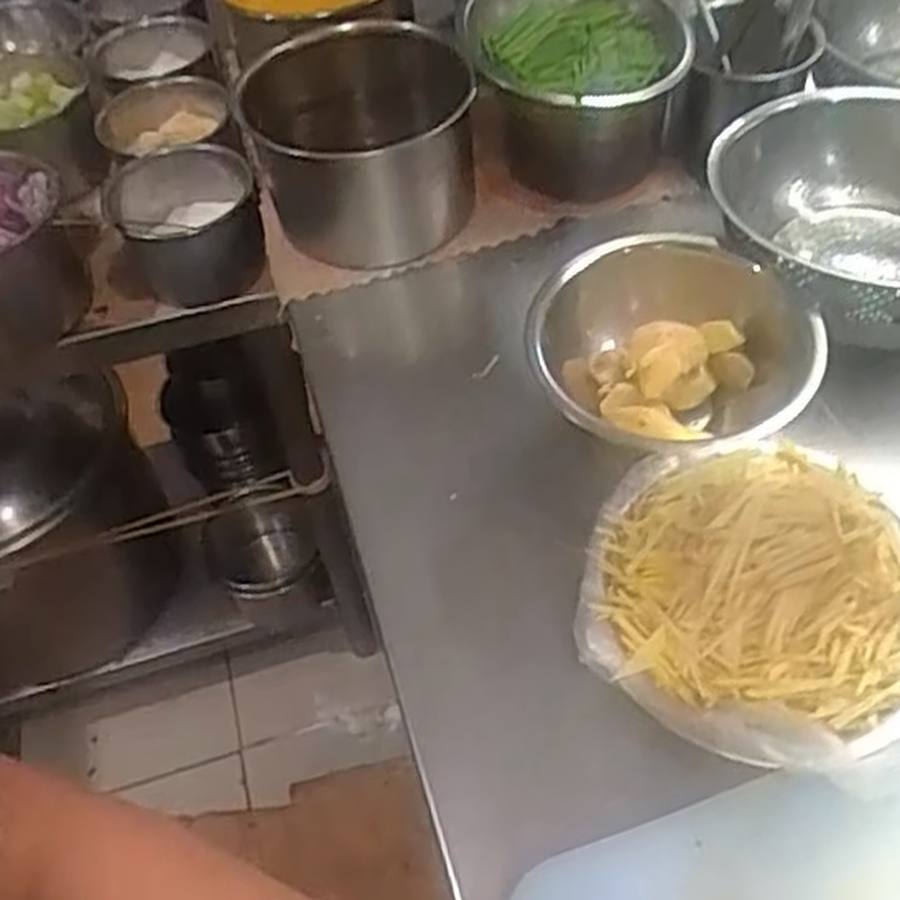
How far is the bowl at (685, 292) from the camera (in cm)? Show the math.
Edge pixels: (524, 339), (827, 339)
True size ≈ 18.9 cm
Size in pixels = 827 - 524 = 303 px
Focal length ≈ 980 px
Distance = focal length * true size / size in pixels = 980 * 18.9 / 303 = 61.1 cm
